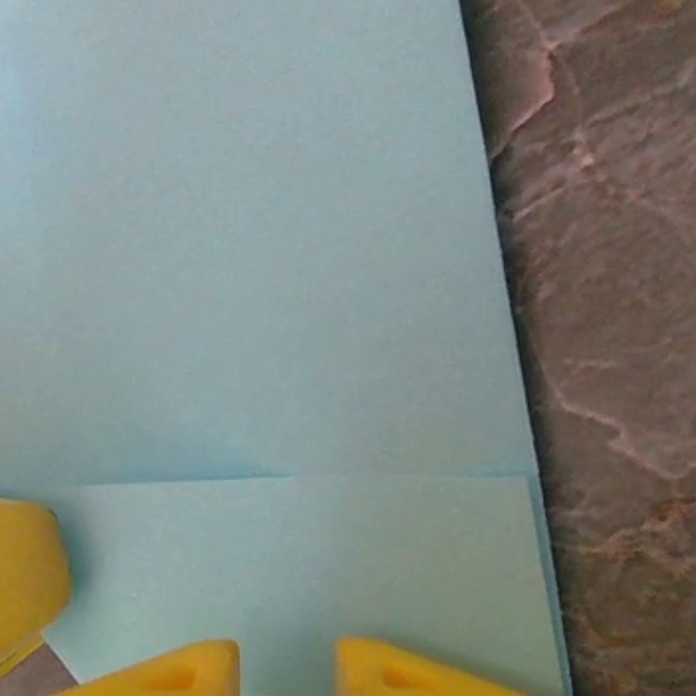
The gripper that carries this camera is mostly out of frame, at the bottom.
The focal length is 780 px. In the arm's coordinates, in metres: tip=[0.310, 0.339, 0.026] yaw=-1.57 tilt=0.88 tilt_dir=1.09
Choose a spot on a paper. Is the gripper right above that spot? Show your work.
Paper: at (236, 351)
Spot straight below the gripper: (309, 667)
Gap right in the picture ≈ -0.015 m
Gap up in the picture ≈ 0.039 m
Picture right, in the arm's axes = (cos(yaw), sin(yaw)) = (cos(-1.57), sin(-1.57)) = (0.001, -1.000)
Picture up, in the arm's axes = (-sin(yaw), cos(yaw)) = (1.000, 0.001)
Move = gap right × picture right + gap up × picture up = -0.015 × (0.001, -1.000) + 0.039 × (1.000, 0.001) = (0.039, 0.015) m
Goal = tip + move = (0.310, 0.339) + (0.039, 0.015) = (0.349, 0.354) m
Distance to move = √(0.039² + 0.015²) = 0.042 m
Lined up (within 0.02 m)? 0.042 ≥ 0.02, so no
